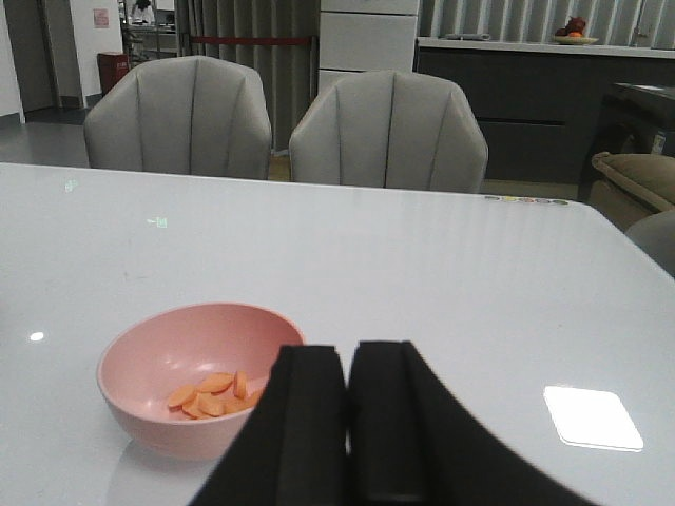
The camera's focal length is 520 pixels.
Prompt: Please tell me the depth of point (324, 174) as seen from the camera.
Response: About 1.300 meters from the camera.

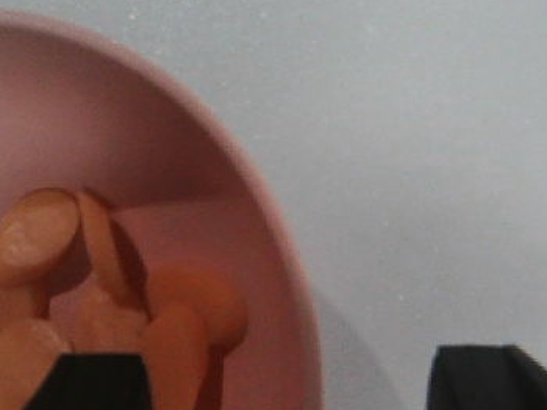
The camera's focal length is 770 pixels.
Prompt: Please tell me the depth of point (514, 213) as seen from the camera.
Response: About 0.190 meters from the camera.

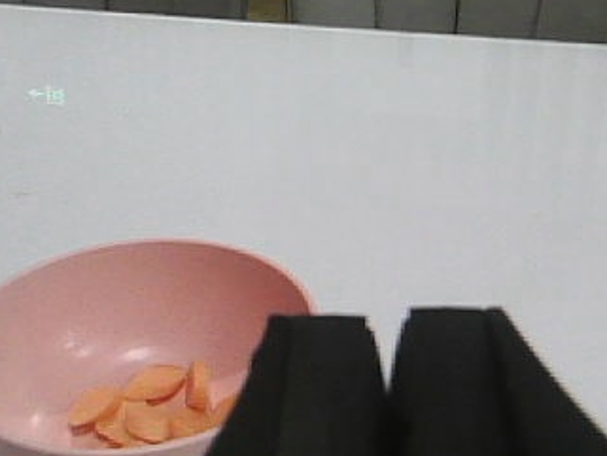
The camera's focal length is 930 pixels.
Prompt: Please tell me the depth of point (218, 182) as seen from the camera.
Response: About 0.605 meters from the camera.

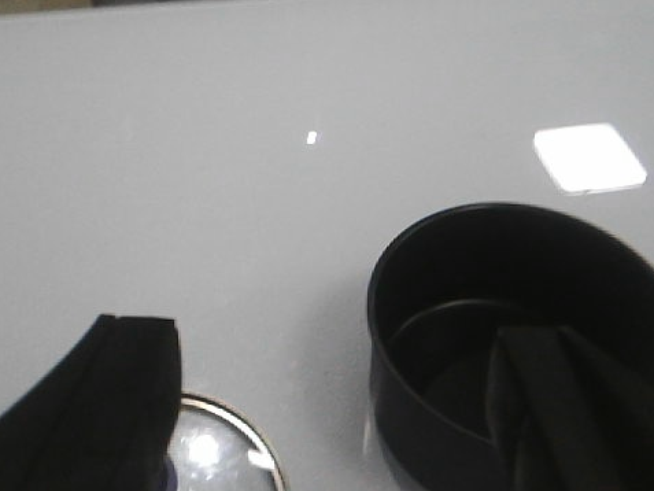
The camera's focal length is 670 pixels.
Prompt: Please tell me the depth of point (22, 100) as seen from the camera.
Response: About 0.647 meters from the camera.

